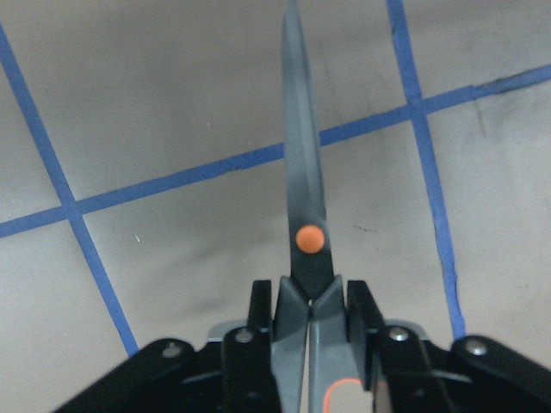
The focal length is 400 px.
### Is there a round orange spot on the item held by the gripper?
Yes, there is.

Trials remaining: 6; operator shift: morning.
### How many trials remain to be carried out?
There are 6 trials remaining.

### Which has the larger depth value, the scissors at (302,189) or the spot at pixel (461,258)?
the spot at pixel (461,258)

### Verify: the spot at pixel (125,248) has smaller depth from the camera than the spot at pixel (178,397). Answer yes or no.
no

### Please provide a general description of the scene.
A black gripper holds a closed pair of scissors with grey blades pointing away from the camera. Beneath them is a pale, slightly marked surface crossed by blue lines that form a grid.

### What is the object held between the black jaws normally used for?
It is normally used for cutting materials such as paper or fabric.

